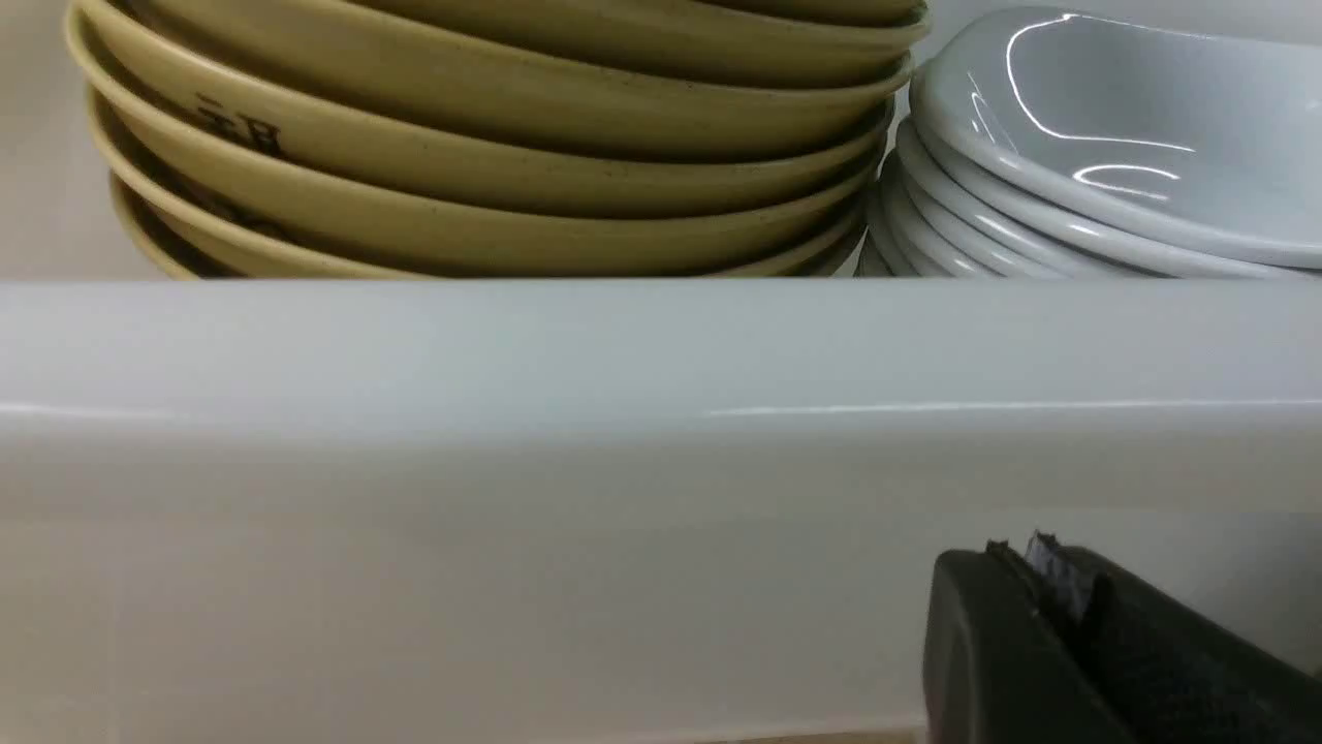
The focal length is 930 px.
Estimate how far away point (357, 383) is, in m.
0.110
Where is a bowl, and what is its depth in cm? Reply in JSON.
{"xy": [451, 81], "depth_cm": 16.7}
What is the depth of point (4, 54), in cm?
24.8
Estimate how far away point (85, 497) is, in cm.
10.8
